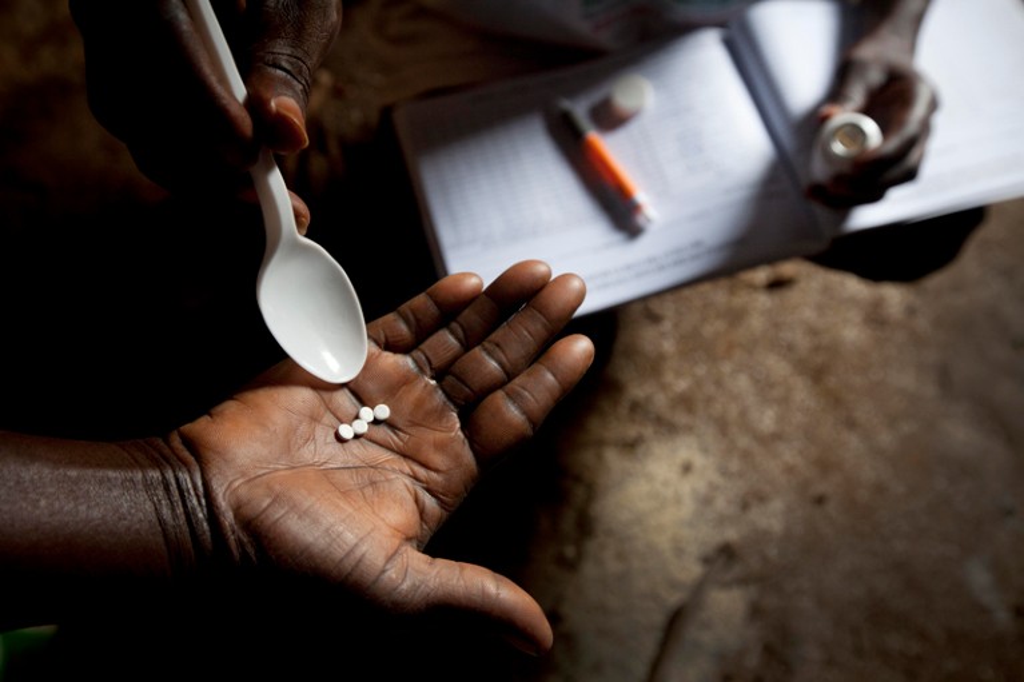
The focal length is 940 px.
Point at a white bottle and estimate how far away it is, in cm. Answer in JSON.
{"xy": [843, 143], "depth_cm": 67.0}
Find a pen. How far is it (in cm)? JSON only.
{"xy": [608, 167], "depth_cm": 69.9}
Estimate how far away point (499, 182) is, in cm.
70.1
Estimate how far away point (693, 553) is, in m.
0.887
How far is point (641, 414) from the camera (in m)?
0.927
